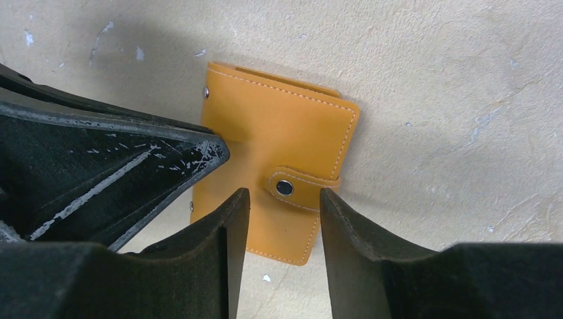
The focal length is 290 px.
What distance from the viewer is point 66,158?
0.10 metres

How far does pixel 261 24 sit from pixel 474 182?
0.462 ft

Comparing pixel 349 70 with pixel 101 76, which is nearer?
pixel 349 70

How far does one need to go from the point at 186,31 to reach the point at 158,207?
9.4 centimetres

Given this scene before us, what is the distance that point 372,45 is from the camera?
141 millimetres

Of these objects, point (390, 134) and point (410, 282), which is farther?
point (390, 134)

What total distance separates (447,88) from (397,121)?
0.03 metres

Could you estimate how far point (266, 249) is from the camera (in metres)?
0.18

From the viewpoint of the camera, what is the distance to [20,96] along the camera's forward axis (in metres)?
0.09

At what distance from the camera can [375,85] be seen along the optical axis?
147 millimetres

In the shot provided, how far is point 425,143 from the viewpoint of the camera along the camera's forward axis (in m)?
0.15

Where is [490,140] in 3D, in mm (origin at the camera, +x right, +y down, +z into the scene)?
(107, -10, 145)

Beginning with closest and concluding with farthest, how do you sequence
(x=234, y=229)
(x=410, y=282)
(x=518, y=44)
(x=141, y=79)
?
(x=410, y=282), (x=234, y=229), (x=518, y=44), (x=141, y=79)

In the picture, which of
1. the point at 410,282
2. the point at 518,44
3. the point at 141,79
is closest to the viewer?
the point at 410,282

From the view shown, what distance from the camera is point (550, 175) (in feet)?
0.48

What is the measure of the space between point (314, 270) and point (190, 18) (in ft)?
0.56

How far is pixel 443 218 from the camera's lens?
0.539 ft

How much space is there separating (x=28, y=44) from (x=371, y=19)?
198mm

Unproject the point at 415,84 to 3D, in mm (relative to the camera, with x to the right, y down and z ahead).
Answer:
(67, -37, 143)

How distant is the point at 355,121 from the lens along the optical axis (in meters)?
0.14

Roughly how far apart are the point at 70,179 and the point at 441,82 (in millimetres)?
167

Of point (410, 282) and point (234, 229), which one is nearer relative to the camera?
point (410, 282)

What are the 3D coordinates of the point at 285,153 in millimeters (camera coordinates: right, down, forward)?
(2, -3, 154)
